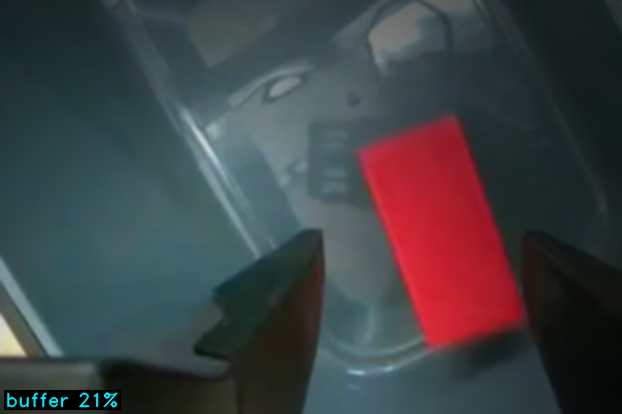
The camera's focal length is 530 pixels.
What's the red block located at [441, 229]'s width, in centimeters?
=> ~2.9 cm.
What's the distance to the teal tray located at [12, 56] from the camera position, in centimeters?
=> ~14.3 cm.
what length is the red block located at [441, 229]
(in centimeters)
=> ~6.2 cm.
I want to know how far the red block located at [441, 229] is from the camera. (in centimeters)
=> ~14.8 cm.
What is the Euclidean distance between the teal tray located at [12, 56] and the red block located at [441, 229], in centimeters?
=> ~12.6 cm.
